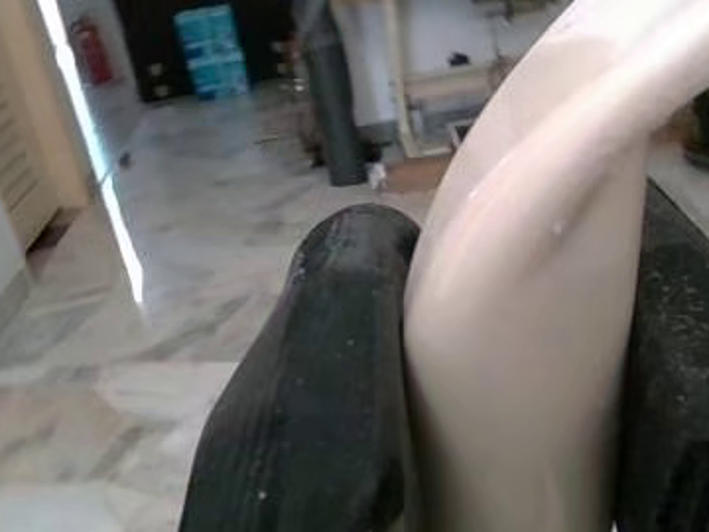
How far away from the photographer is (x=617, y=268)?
62 mm

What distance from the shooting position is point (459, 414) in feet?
0.220

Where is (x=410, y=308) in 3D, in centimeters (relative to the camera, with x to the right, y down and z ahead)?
(0.5, 0.4, 6.8)

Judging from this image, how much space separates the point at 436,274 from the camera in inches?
2.54

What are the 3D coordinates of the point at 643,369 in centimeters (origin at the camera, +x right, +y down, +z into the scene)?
(2.3, 0.8, 6.3)

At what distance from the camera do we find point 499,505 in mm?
71

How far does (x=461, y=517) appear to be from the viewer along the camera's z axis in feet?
0.237

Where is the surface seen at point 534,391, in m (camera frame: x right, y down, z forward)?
(0.015, 0.010, 0.065)

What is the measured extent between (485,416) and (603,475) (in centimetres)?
1.3

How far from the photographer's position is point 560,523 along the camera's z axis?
2.87 inches

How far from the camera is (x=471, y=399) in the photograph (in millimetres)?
66

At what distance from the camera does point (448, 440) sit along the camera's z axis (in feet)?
0.225

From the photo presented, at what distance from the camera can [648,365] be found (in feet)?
0.204
